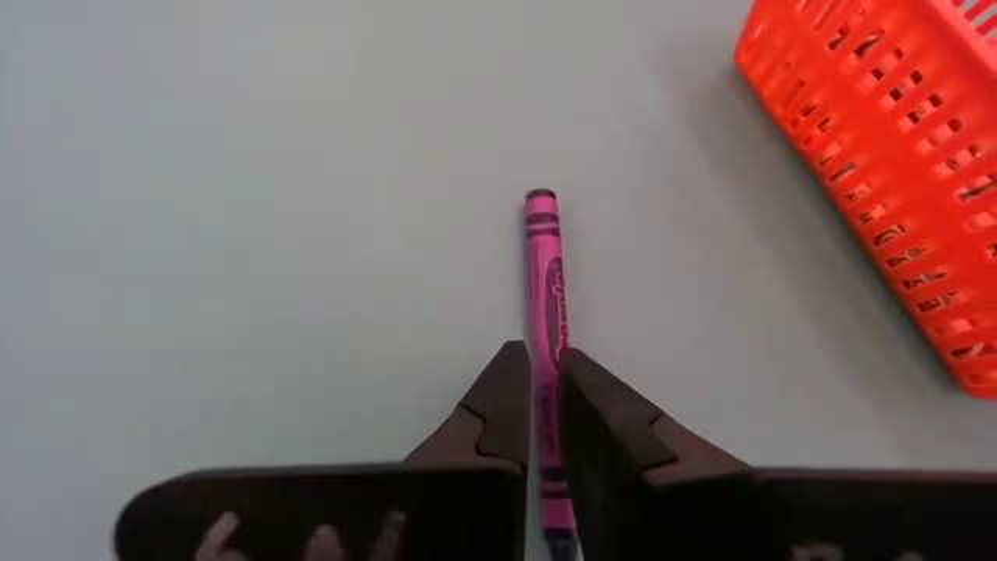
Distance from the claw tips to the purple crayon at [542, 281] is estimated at 0.023 m.
